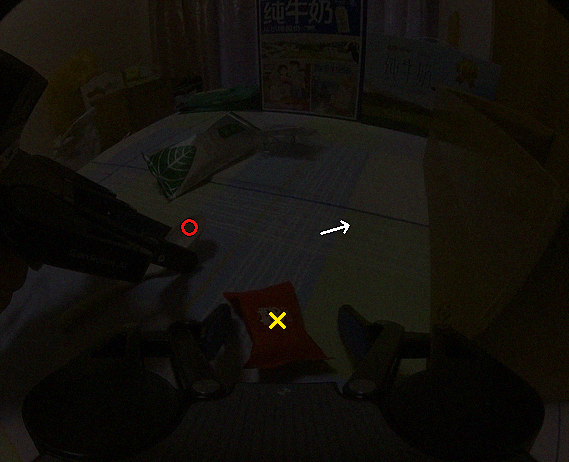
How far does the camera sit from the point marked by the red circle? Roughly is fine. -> 8 in
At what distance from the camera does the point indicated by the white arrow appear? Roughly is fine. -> 10 in
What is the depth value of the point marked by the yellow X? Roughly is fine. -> 5 in
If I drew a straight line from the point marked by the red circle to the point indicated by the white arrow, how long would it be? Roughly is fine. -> 6 in
